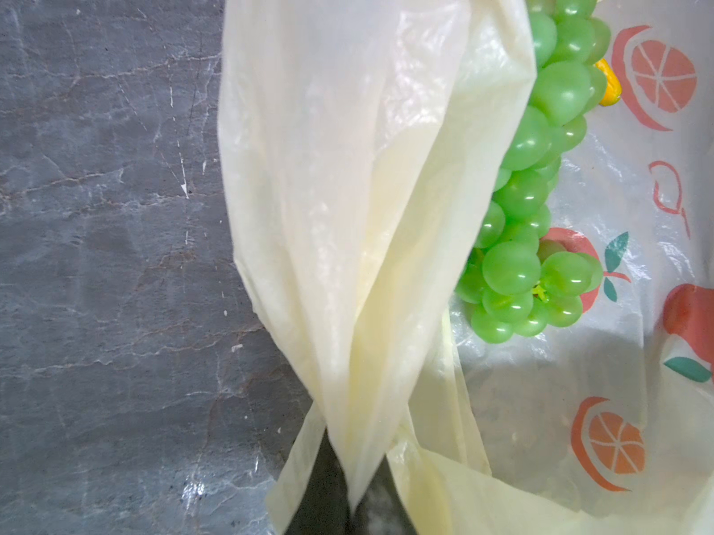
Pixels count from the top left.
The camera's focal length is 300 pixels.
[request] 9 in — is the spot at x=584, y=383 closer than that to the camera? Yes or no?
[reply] yes
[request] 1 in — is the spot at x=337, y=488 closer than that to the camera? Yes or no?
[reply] no
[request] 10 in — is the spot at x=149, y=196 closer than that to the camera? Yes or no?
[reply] yes
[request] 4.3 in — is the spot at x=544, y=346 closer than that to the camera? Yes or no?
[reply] no
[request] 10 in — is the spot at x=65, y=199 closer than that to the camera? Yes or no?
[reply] yes
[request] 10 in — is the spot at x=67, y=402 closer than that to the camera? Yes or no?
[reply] yes
